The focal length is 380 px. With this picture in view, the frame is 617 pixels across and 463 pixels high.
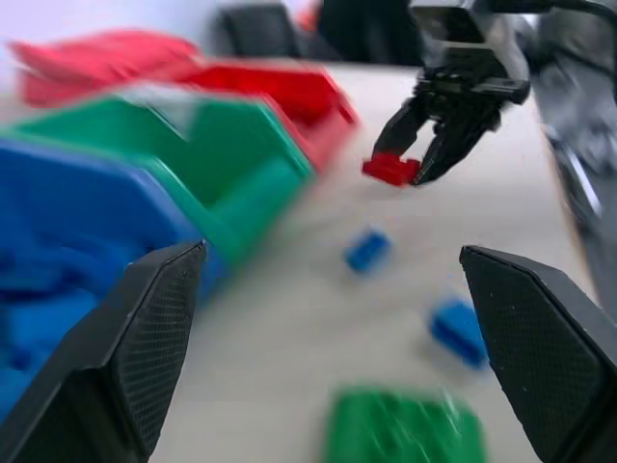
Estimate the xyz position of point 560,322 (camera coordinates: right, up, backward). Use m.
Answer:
(0.043, -0.015, -0.064)

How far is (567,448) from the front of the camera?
2.43 inches

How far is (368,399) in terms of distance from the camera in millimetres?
151

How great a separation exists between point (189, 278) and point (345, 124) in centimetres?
31.5

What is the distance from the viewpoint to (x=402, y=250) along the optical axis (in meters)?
0.258

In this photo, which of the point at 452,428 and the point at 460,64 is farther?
the point at 460,64

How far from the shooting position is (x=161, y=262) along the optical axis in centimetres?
7.8

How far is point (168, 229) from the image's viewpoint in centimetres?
18.5

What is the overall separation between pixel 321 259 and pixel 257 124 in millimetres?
118

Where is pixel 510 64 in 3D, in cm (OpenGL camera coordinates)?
(14.3, 11.9, -26.4)

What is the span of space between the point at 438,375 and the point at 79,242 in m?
0.213

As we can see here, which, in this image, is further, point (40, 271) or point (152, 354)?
point (40, 271)

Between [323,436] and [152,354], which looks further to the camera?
[323,436]

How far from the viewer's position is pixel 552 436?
0.065 meters

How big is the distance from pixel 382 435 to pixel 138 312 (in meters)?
0.111

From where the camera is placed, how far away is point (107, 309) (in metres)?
0.064

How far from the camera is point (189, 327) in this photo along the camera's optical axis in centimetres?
8.7

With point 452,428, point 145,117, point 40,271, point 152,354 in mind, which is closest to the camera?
point 152,354

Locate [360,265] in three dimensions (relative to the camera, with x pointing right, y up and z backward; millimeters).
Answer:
(33, -21, -242)

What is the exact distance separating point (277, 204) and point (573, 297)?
8.14 inches

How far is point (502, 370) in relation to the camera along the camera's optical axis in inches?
3.17

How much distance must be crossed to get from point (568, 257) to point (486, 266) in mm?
212

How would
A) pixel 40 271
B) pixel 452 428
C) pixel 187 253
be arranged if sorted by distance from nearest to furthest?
pixel 187 253
pixel 452 428
pixel 40 271
